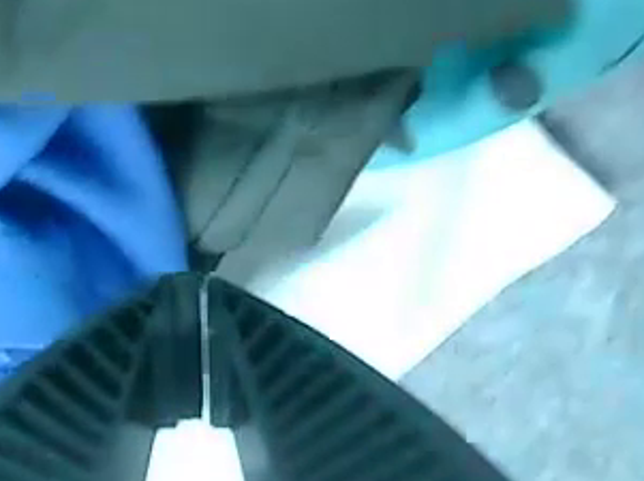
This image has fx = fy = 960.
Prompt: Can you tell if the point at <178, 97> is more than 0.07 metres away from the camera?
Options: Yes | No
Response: Yes

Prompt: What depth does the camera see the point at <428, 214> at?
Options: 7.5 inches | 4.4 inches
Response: 7.5 inches

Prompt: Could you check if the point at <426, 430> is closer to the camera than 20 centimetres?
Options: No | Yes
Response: Yes

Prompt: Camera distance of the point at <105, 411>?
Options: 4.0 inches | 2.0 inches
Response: 4.0 inches

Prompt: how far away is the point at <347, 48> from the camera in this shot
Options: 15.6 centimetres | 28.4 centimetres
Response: 15.6 centimetres

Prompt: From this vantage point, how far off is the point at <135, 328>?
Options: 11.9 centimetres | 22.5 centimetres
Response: 11.9 centimetres

